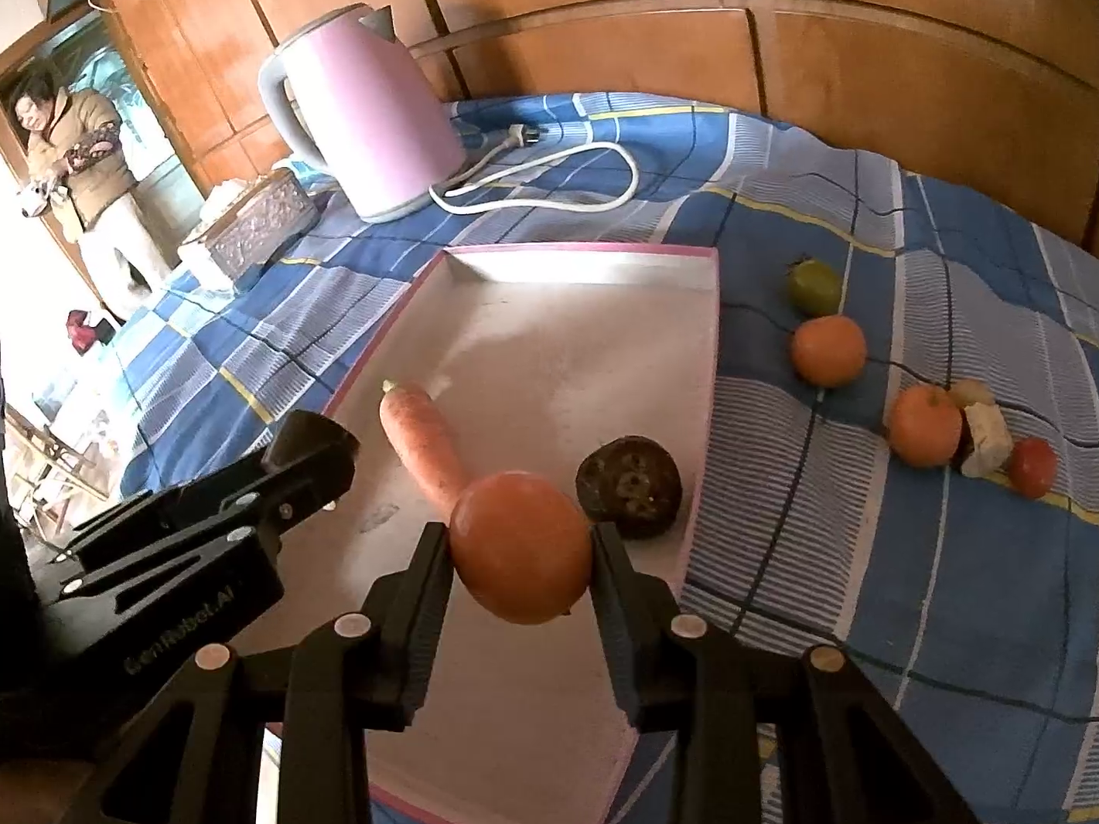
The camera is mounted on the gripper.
from the camera's view, the green fruit at <814, 289> is, relative to the smooth round orange at <522, 554>, on the right.
The way the green fruit at <814, 289> must go, vertically in the frame, to land at the smooth round orange at <522, 554> is down.
With the smooth round orange at <522, 554> as reference, camera depth of the green fruit at <814, 289>: farther.
